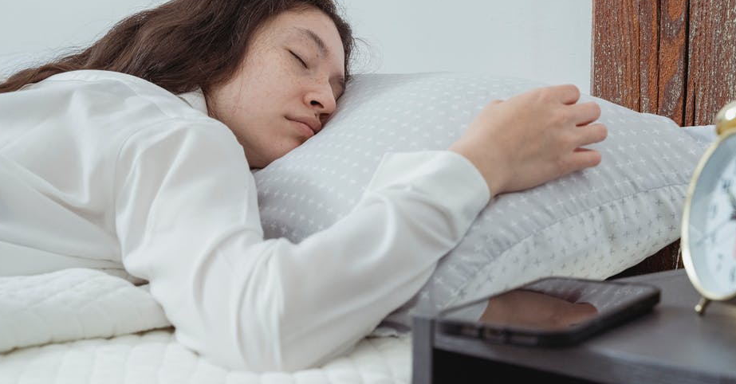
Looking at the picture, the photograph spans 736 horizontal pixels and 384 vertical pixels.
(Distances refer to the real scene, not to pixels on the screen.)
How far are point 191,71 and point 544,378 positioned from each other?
79cm

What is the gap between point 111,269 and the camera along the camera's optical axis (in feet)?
3.47

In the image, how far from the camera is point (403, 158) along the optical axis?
933 millimetres

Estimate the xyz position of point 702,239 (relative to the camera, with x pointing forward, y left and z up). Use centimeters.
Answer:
(67, -27, -4)

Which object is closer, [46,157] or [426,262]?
[426,262]

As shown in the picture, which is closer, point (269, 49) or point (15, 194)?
point (15, 194)

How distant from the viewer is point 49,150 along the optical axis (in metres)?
1.05

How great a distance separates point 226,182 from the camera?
91 centimetres

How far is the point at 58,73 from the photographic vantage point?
4.31 ft

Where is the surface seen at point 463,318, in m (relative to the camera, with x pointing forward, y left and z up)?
(0.64, -0.07, -0.10)

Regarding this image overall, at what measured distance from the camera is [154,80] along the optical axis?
1323 mm

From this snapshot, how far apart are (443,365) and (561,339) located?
12 cm

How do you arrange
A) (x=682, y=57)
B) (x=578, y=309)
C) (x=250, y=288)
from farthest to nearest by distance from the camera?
(x=682, y=57) → (x=250, y=288) → (x=578, y=309)

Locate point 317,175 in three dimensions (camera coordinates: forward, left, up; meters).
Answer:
(1.04, 0.06, 0.02)

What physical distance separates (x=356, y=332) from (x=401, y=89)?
0.44 meters

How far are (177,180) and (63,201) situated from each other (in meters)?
0.21

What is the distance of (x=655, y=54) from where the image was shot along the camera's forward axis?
122 centimetres

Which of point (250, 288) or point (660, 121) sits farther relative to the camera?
point (660, 121)

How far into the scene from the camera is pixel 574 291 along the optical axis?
0.73 m

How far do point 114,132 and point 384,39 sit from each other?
0.80 metres

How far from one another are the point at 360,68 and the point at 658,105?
2.19 ft

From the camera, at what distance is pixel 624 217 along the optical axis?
99cm

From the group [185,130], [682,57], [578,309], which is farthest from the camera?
[682,57]
